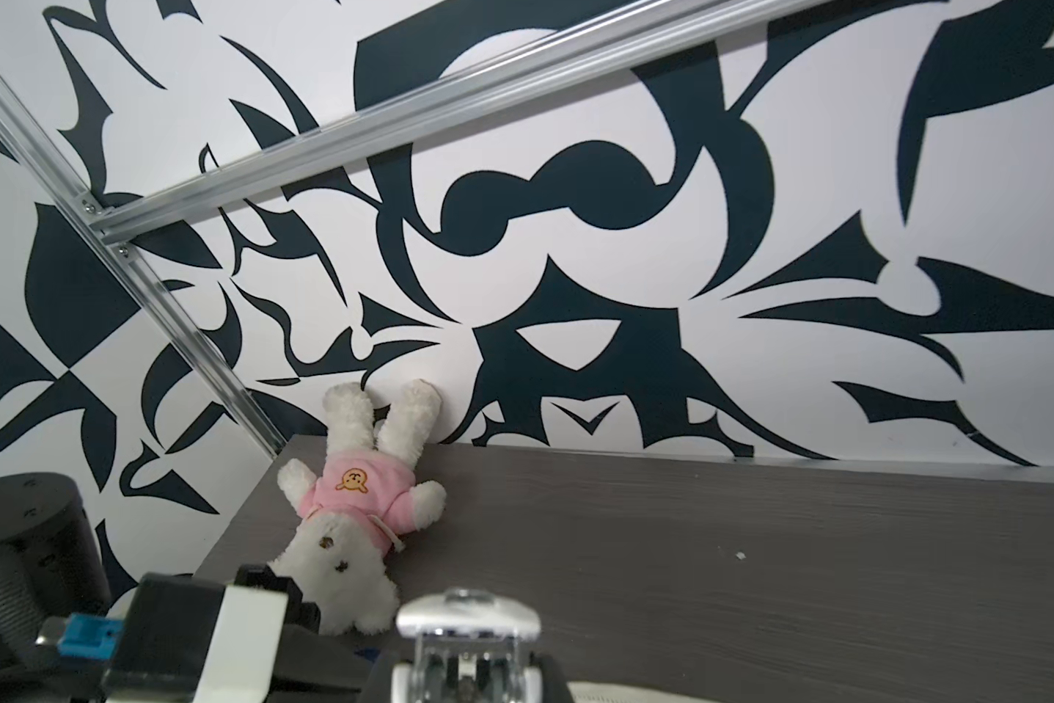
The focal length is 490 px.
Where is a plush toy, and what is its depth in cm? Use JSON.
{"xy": [356, 506], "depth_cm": 58.0}
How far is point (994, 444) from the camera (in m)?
0.446
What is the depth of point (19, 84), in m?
0.575
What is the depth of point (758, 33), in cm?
32.8
